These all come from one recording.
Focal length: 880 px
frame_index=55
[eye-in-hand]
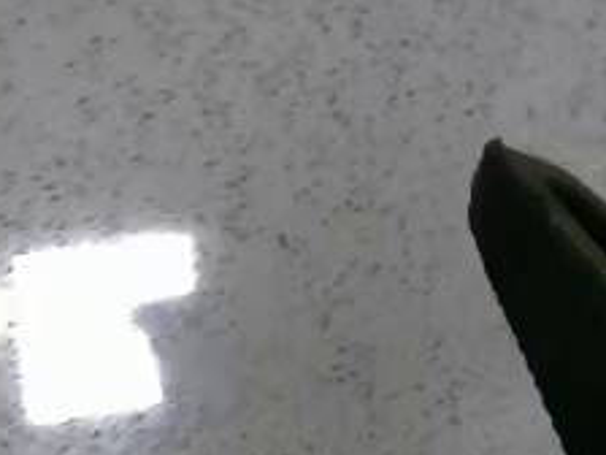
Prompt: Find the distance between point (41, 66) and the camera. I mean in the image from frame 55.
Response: 31.7 centimetres

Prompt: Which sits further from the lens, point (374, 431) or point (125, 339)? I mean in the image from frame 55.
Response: Point (374, 431)

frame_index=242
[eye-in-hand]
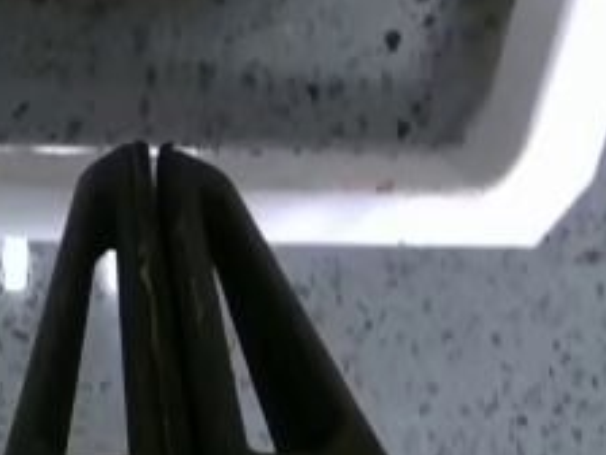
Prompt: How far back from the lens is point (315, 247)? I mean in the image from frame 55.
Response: 38.2 centimetres

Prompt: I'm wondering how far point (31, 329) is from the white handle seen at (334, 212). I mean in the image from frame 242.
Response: 7.4 centimetres

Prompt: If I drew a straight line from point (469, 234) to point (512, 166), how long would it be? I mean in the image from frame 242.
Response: 1.4 centimetres

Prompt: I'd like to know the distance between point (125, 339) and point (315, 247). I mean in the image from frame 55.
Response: 8.9 centimetres

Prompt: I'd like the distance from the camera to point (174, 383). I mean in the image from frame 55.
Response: 37.2 centimetres

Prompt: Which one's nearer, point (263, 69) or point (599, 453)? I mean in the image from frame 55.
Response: Point (599, 453)

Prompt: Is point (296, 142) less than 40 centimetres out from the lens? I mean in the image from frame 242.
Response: Yes

